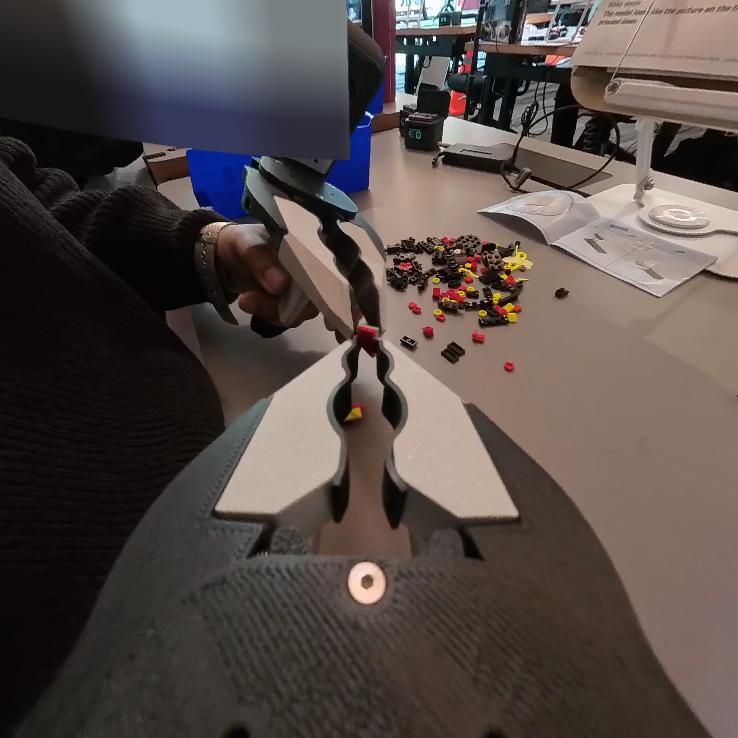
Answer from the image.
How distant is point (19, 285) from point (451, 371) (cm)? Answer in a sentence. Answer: My estimate is 29.5 cm.
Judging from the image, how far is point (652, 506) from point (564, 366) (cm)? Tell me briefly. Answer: 11.7 cm or so.
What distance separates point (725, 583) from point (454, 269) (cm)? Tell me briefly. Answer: Looks like 32.3 cm.
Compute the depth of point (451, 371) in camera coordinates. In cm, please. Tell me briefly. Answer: Maybe 27.7 cm.
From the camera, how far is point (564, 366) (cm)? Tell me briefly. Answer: Close to 27.1 cm.
